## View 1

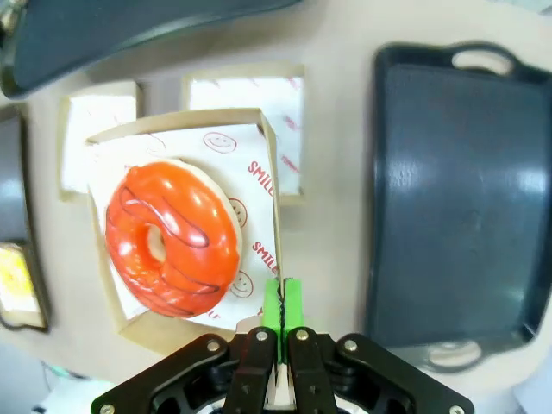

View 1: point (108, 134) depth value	15.7 cm
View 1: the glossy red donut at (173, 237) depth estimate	14.5 cm
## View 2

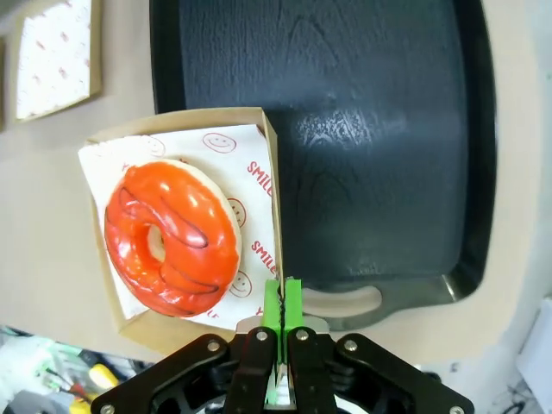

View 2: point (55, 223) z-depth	31.8 cm
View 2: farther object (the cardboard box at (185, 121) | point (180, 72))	Point (180, 72)
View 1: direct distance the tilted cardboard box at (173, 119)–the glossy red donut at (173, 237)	5.8 cm
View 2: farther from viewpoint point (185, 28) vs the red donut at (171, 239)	Point (185, 28)
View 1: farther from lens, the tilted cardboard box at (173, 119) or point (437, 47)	Point (437, 47)
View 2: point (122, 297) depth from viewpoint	18.8 cm
